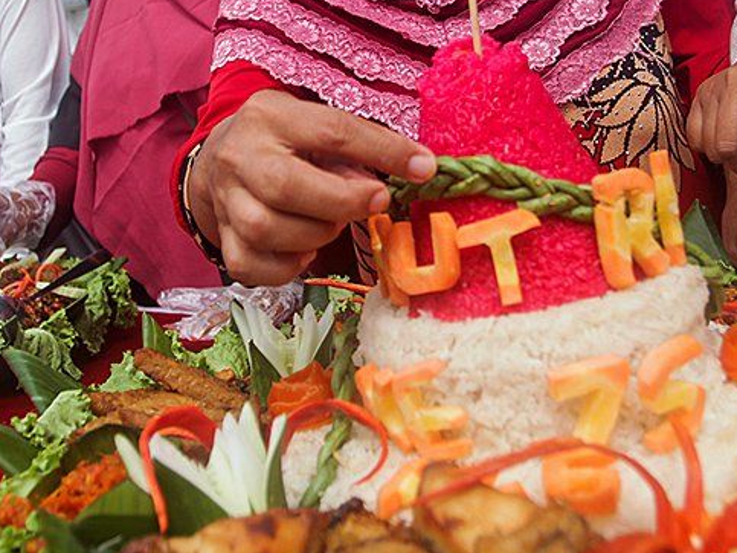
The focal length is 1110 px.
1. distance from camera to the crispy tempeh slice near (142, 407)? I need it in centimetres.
67.2 centimetres
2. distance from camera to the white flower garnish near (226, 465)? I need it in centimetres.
57.7 centimetres
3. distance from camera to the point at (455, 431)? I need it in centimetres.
58.0 centimetres
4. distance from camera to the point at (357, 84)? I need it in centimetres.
92.7 centimetres
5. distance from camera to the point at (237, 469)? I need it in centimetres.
57.6 centimetres
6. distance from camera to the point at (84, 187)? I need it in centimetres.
145.3 centimetres
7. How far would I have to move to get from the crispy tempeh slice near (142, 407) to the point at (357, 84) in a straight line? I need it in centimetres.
34.6 centimetres
